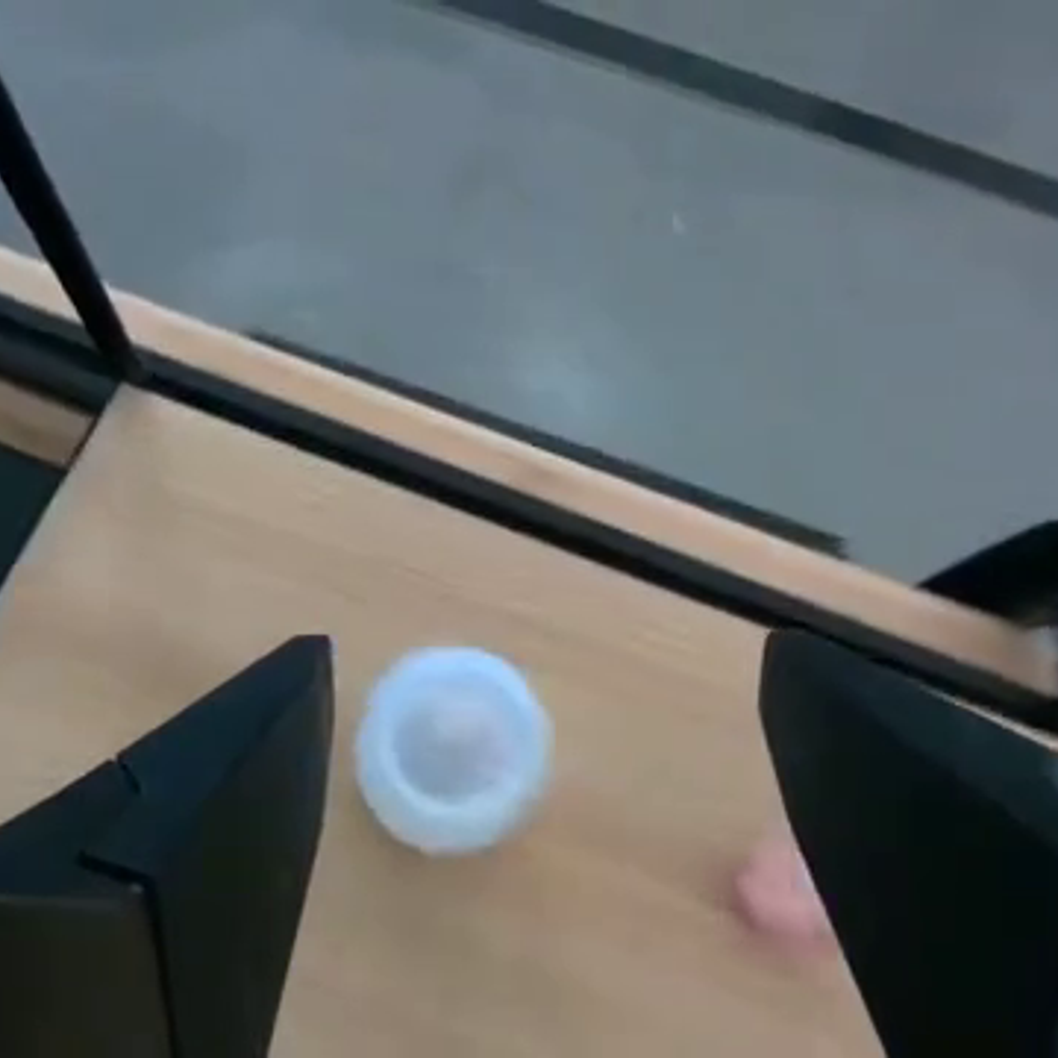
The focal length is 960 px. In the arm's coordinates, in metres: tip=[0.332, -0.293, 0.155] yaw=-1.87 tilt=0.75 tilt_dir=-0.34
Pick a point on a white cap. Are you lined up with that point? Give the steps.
White cap: pixel (456, 724)
Spot straight below the gripper: (533, 756)
Error right in the image ≈ -0.013 m
Error up in the image ≈ 0.004 m
Image right, in the arm's axes = (cos(yaw), sin(yaw)) = (cos(-1.87), sin(-1.87)) = (-0.295, -0.956)
Image up, in the arm's axes = (-sin(yaw), cos(yaw)) = (0.956, -0.295)
Move = error right * image right + error up * image up = -0.013 * (-0.295, -0.956) + 0.004 * (0.956, -0.295) = (0.008, 0.011) m
Goal = tip + move = (0.332, -0.293) + (0.008, 0.011) = (0.340, -0.282) m
Distance to move = sqrt(0.008^2 + 0.011^2) = 0.014 m
Lined up (within 0.02 m)? 0.014 < 0.02, so yes
